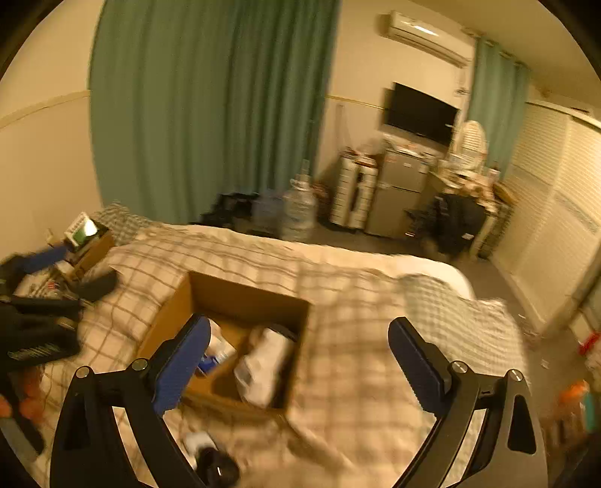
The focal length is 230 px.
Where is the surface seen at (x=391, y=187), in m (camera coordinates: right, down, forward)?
(0.766, -0.545, 1.799)

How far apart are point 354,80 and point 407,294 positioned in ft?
6.77

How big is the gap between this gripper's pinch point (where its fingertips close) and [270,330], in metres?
0.25

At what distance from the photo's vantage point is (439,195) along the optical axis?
1.21 m

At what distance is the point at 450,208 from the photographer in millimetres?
1143

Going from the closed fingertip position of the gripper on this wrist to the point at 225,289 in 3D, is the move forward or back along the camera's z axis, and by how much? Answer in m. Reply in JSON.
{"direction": "forward", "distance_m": 0.246}

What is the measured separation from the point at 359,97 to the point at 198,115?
140.3cm

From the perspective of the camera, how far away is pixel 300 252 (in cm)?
73.5

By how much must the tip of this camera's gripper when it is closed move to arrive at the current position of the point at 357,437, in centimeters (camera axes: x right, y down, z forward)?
(7.7, 22.1, 10.8)

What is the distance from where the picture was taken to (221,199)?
7.268 feet

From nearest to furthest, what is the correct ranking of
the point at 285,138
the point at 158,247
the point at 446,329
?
the point at 446,329, the point at 158,247, the point at 285,138

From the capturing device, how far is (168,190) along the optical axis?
1289 mm

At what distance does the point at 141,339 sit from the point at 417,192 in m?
2.10

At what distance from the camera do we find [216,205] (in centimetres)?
211.2

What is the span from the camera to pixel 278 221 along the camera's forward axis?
1.94m

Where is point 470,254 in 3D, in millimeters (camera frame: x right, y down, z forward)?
(1855, 25, 2027)

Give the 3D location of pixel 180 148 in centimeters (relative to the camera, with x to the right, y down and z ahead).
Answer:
(-81.2, -69.6, 129.9)

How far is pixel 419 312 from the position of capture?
39.1 centimetres

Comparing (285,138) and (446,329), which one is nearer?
(446,329)

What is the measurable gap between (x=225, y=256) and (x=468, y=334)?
592 mm

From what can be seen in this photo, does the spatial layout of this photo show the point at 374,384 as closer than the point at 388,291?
Yes

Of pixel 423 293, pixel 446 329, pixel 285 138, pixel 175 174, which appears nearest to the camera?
pixel 446 329

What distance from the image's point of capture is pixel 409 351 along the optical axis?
0.300ft

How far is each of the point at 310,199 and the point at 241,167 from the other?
98.1cm

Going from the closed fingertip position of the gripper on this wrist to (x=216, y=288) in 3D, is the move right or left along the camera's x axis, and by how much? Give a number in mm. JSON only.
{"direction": "left", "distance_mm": 147}

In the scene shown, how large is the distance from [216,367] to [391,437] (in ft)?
0.99
